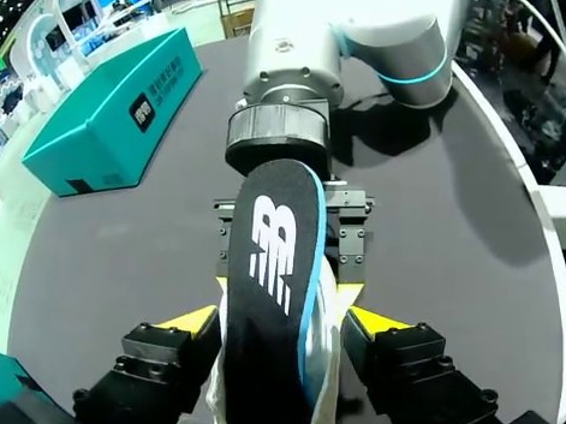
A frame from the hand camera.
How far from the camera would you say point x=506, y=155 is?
0.284 m

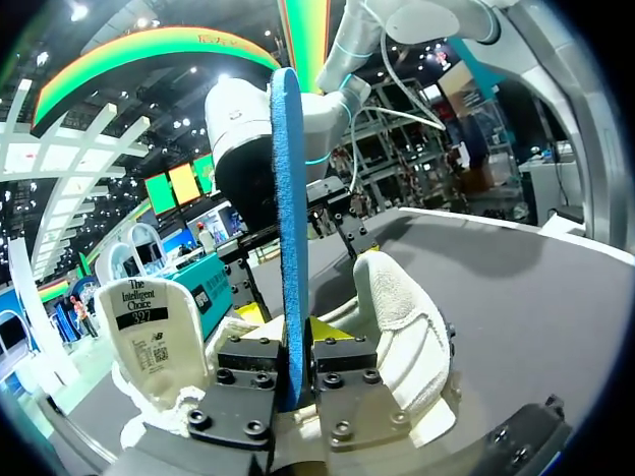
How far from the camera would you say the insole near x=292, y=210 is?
0.081 m

